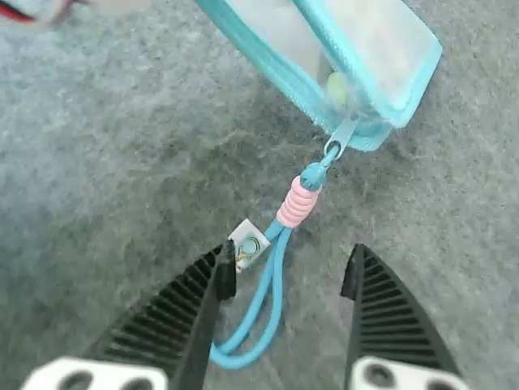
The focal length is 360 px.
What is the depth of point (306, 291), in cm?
22.6
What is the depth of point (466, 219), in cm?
26.3
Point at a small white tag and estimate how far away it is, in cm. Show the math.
Location: (251, 243)
Endpoints: (231, 234), (255, 259)
Size in the image = sqrt((255 - 231)^2 + (259 - 234)^2) = 35 px
Actual size: about 2.2 cm
Distance from the camera = focal length * actual size / size in the image = 360 * 2.2 / 35 = 22.6 cm
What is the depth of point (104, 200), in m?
0.223
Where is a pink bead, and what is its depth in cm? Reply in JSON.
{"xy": [300, 202], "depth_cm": 19.2}
